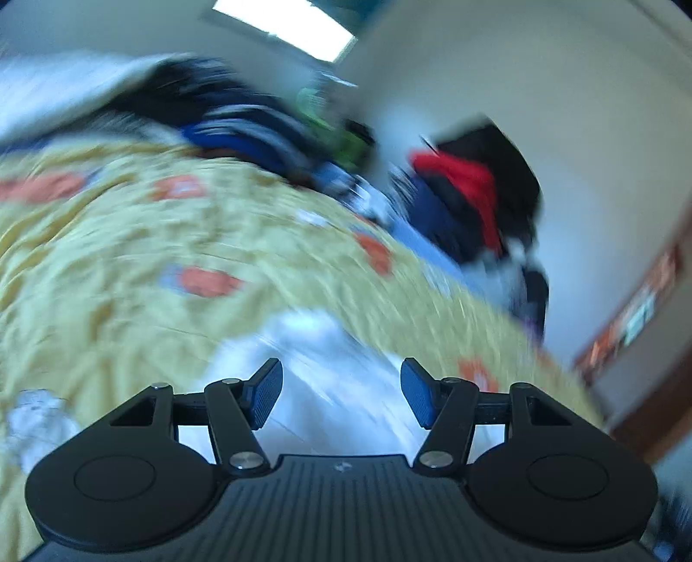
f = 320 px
Prompt: How much is the distance from pixel (x=380, y=67) to pixel (x=469, y=153)?
(a) 0.89m (b) 3.70m (c) 2.30m (d) 1.43m
Response: d

Prompt: How much is the distance from pixel (x=597, y=124) to pixel (x=133, y=298)?
(a) 4.42m (b) 1.54m (c) 2.61m
Response: c

Prompt: How much is the distance from pixel (x=516, y=54) to pixel (x=327, y=251)?
(a) 4.13m (b) 2.54m (c) 6.72m
Response: b

Prompt: Which one's further back, pixel (x=516, y=316) or pixel (x=380, y=67)?
(a) pixel (x=380, y=67) (b) pixel (x=516, y=316)
Response: a

